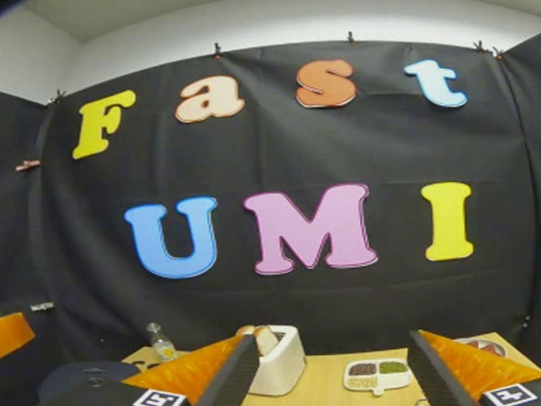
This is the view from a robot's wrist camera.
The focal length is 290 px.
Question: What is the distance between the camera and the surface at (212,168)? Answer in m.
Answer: 0.86

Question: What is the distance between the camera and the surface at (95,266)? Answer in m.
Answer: 0.89

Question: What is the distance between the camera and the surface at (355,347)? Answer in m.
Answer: 0.76

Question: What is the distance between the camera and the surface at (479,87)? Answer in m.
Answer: 0.69

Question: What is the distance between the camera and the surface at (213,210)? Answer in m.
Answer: 0.86

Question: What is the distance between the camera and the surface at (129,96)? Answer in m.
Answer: 0.92

